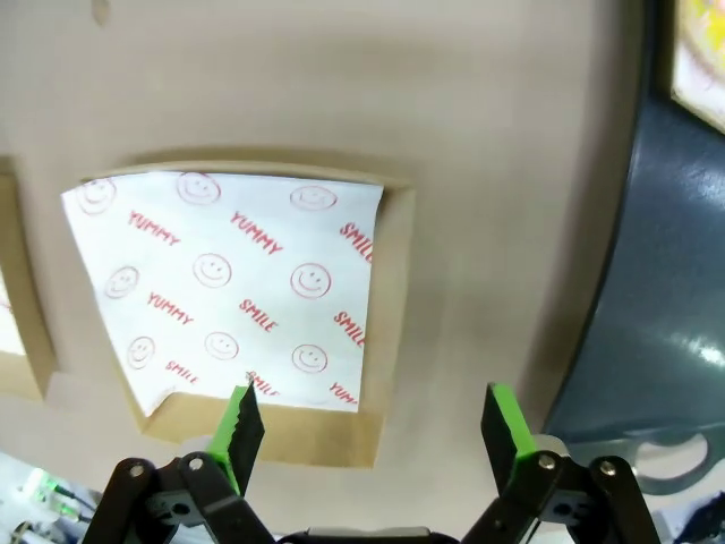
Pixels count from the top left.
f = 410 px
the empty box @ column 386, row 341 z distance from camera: 19 centimetres
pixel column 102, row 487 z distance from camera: 27 centimetres
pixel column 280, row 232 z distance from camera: 17 centimetres
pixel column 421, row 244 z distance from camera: 17 centimetres
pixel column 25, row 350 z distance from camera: 17 centimetres
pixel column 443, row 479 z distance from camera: 24 centimetres
